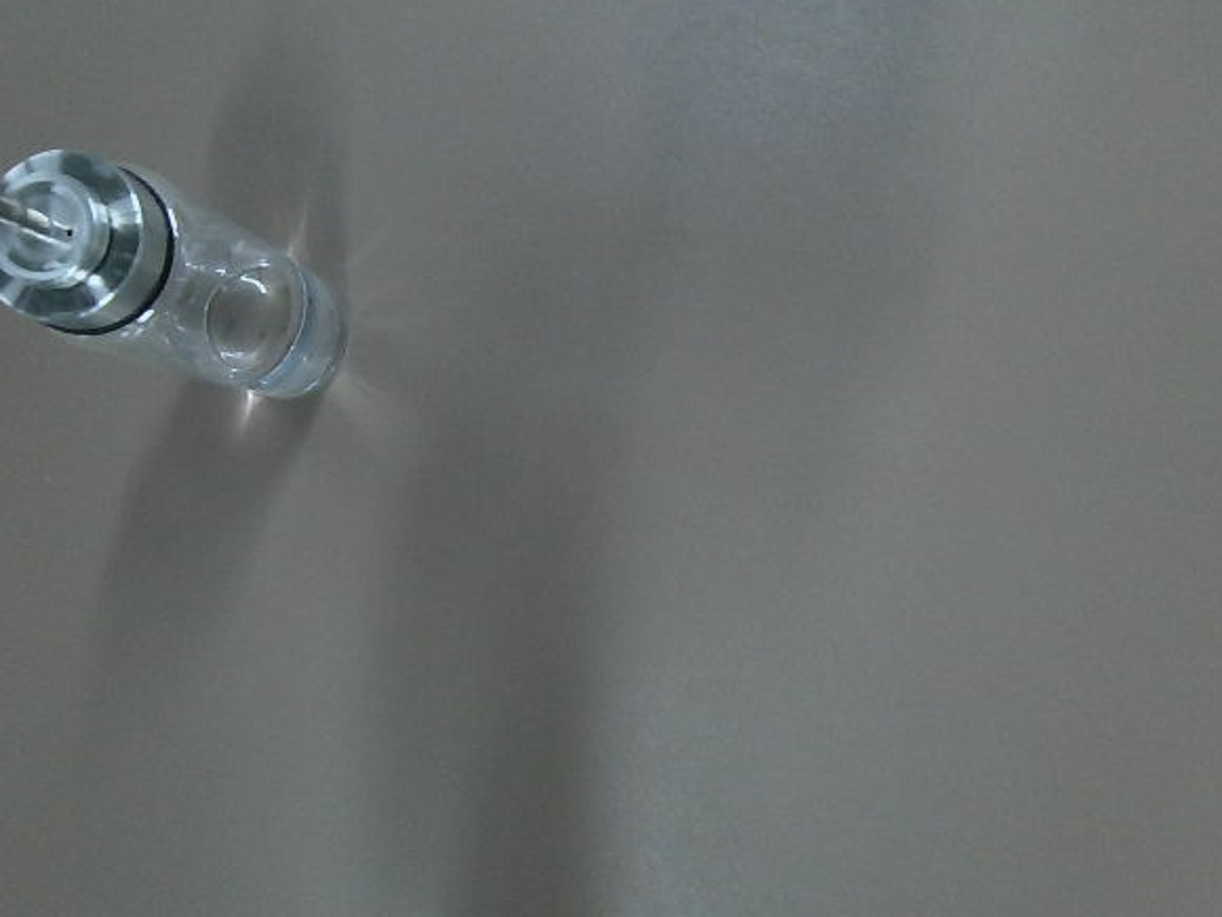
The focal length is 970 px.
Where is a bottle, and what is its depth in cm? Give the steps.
Position in the image: (95, 249)
Edge pixels: (104, 348), (153, 174)
Size in the image = sqrt((153 - 104)**2 + (348 - 174)**2) = 181 px
Actual size ~ 5.6 cm
Depth = focal length * actual size / size in the image = 970 * 5.6 / 181 = 30.0 cm
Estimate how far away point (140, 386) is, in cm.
44.7
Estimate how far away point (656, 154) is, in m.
0.435
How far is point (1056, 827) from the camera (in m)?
0.413
